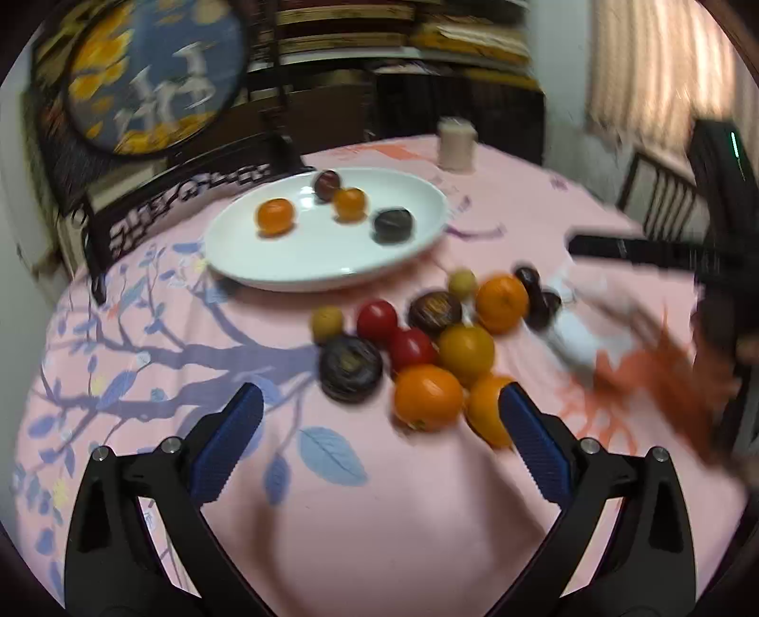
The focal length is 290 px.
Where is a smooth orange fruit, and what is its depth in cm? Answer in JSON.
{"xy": [428, 393], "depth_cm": 13.8}
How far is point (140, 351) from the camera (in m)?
0.191
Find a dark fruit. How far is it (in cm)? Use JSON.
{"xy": [349, 360], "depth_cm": 16.6}
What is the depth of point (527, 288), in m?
0.212
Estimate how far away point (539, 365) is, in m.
0.176
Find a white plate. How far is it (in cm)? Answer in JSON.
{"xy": [325, 253], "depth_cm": 27.1}
